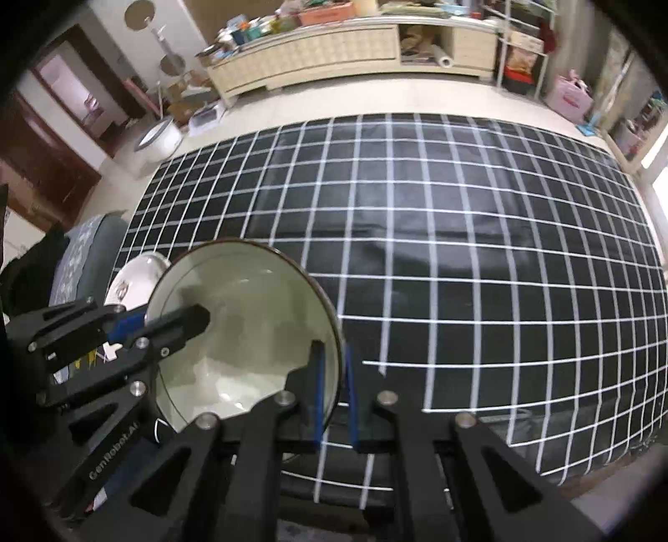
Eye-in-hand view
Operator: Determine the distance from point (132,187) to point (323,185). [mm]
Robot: approx. 1872 mm
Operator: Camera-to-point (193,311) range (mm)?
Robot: approx. 127 mm
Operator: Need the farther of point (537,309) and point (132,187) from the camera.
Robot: point (132,187)
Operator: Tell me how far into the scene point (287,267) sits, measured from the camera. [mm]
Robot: approx. 117 mm
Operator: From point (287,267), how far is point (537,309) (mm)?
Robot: approx. 289 mm
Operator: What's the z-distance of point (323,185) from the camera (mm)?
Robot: approx. 351 mm
